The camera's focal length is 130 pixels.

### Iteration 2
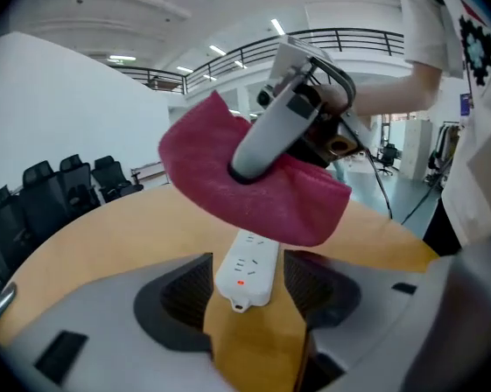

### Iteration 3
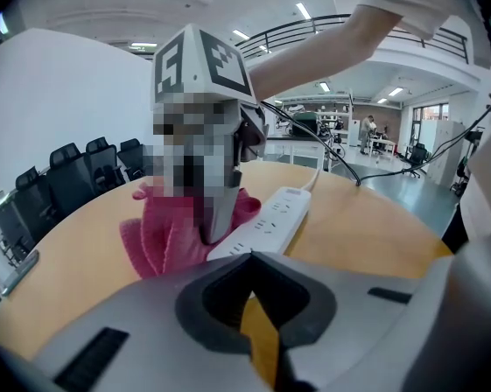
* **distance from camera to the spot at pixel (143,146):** 217 centimeters
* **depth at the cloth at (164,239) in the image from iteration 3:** 12 centimeters
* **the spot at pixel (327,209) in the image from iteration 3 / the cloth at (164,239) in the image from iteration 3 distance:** 26 centimeters
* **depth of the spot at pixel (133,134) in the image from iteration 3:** 208 centimeters
